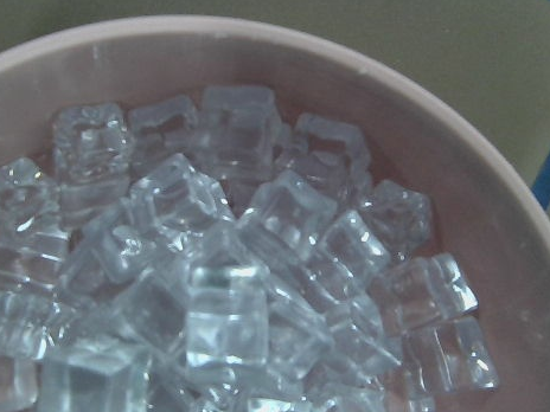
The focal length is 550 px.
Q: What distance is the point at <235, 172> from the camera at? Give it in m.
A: 0.171 m
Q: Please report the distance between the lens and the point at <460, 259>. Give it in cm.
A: 17.7 cm
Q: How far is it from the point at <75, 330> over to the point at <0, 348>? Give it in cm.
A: 2.5 cm
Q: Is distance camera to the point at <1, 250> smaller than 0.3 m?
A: Yes
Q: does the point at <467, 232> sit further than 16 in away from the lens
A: No
